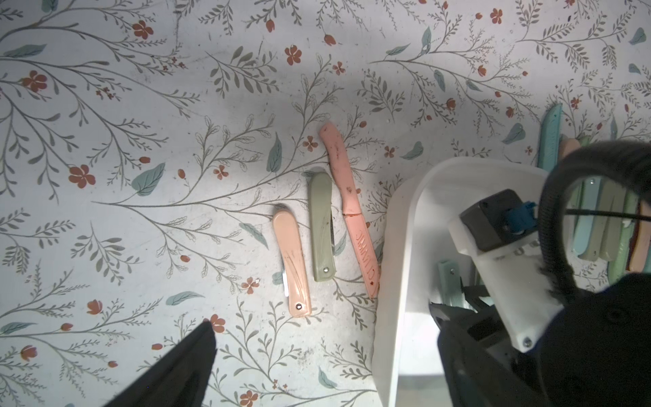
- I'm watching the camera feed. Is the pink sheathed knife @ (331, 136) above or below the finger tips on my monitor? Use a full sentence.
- The pink sheathed knife @ (331, 136) appears above the finger tips in the image.
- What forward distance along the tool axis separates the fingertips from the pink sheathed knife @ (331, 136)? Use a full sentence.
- The approach-axis offset between the TCP and the pink sheathed knife is 16.0 cm.
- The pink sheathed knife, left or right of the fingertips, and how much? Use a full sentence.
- The side-to-side move that centers the gripper on the pink sheathed knife is 0.6 cm to the right.
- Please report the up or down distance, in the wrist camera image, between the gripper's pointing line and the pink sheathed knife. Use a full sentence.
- In the eye-in-hand camera, the up/down gap between the gripper's aim and the pink sheathed knife is 4.2 cm up.
